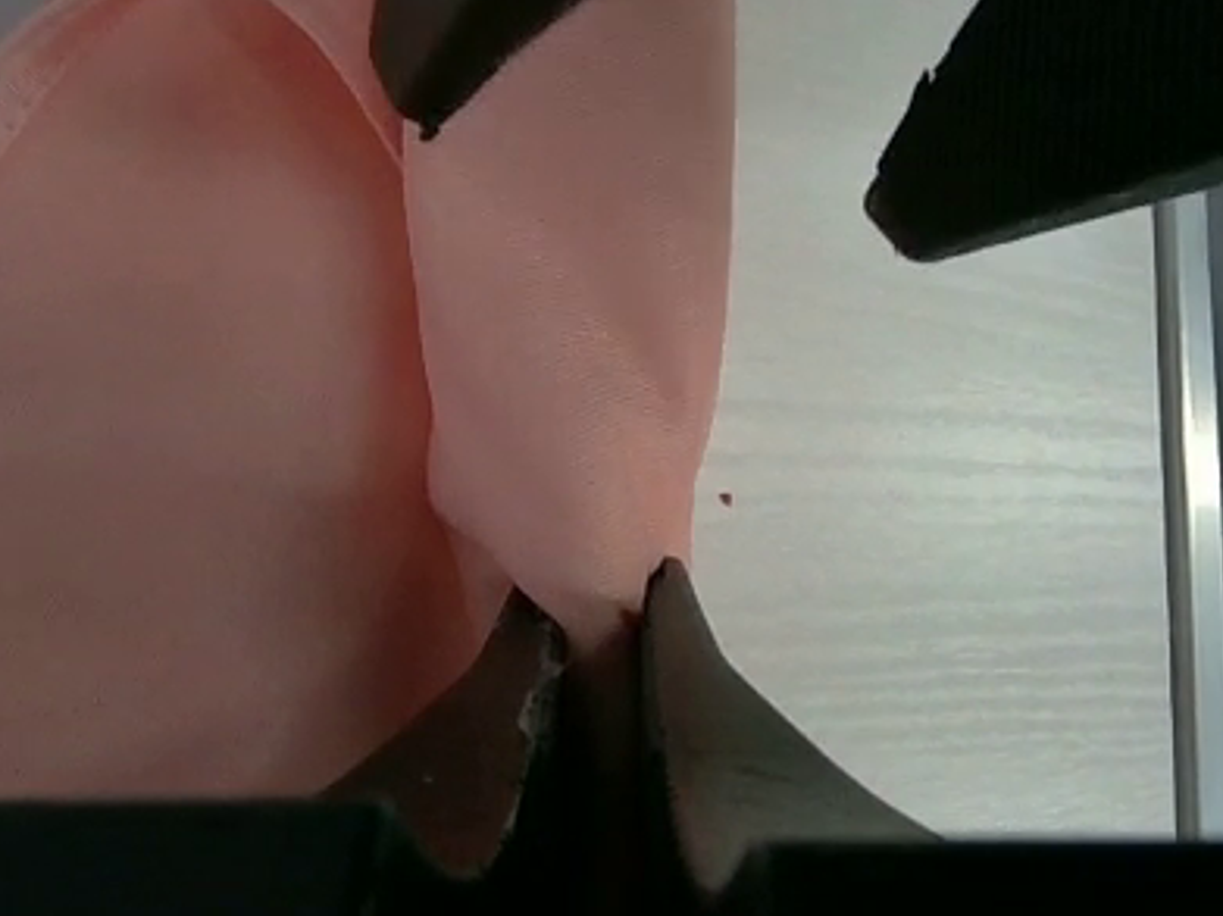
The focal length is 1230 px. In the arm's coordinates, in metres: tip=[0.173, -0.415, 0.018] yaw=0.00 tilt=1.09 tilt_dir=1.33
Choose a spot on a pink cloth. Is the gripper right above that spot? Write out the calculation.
Pink cloth: pixel (151, 448)
Where the gripper would land: (597, 589)
Error right in the picture ≈ -0.052 m
Error up in the picture ≈ 0.016 m
Picture right, in the arm's axes = (cos(yaw), sin(yaw)) = (cos(0.00), sin(0.00)) = (1.000, 0.000)
Picture up, in the arm's axes = (-sin(yaw), cos(yaw)) = (0.000, 1.000)
Move = error right · picture right + error up · picture up = -0.052 · (1.000, 0.000) + 0.016 · (0.000, 1.000) = (-0.052, 0.016) m
Target = tip + move = (0.173, -0.415) + (-0.052, 0.016) = (0.121, -0.399) m
Distance to move = √((-0.052)² + 0.016²) = 0.054 m
Lined up (within 0.02 m)? 0.054 ≥ 0.02, so no
